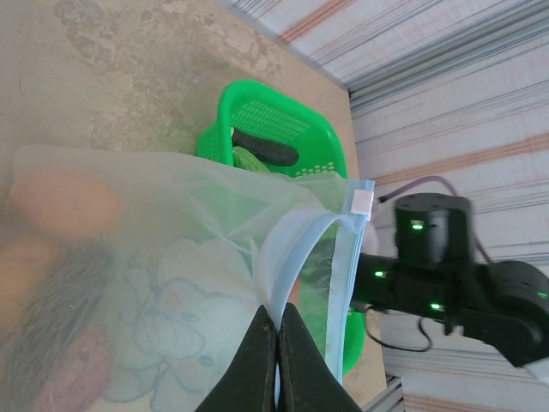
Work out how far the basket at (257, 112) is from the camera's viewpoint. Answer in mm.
About 455 millimeters.
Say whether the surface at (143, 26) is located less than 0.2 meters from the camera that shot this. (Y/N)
N.
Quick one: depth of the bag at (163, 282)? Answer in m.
About 0.340 meters.
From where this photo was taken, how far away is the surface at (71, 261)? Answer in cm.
About 30.4 centimeters.
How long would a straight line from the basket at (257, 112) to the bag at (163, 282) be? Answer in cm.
About 25.3 centimeters.
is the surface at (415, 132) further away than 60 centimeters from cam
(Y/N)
Y.
